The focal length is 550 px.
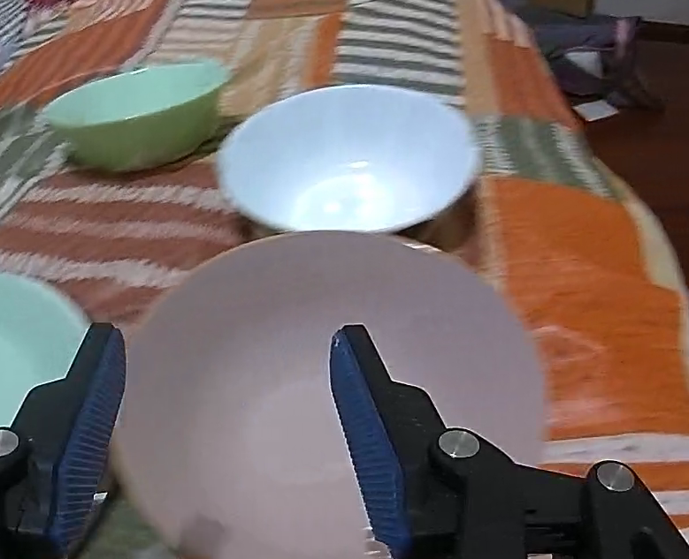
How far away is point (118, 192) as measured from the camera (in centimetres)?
33.6

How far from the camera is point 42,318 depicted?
0.240 meters

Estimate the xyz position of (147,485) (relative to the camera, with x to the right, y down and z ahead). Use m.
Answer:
(-0.060, 0.069, 0.160)

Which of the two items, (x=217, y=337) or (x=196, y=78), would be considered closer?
(x=217, y=337)

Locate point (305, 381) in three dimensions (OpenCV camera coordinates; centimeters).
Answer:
(-1.7, 4.6, 24.5)

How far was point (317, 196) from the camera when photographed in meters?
0.343

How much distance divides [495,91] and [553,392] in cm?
35.5

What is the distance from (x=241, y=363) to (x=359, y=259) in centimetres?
7.0

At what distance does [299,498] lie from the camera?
20.5 centimetres

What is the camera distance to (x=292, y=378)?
245 mm

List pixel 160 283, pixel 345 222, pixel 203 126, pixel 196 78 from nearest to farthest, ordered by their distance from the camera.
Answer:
pixel 160 283
pixel 345 222
pixel 203 126
pixel 196 78

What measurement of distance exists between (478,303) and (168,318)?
12.8cm

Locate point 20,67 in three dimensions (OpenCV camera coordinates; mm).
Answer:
(-360, -237, 504)

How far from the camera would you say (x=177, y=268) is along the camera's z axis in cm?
28.9

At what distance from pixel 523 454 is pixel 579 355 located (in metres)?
0.071

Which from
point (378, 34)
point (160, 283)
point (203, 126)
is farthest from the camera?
point (378, 34)

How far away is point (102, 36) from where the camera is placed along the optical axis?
51.9 cm

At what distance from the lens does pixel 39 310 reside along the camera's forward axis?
0.242m

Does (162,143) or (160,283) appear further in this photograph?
(162,143)

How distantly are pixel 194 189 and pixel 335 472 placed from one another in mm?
207

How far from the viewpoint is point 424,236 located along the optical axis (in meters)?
0.293

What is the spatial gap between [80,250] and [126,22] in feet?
1.217

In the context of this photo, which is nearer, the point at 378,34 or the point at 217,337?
the point at 217,337
